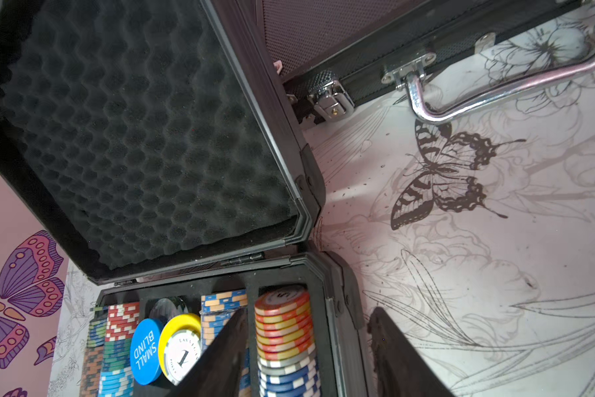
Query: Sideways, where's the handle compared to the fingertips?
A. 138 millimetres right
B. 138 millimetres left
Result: A
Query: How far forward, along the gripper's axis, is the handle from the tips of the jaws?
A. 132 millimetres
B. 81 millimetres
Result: B
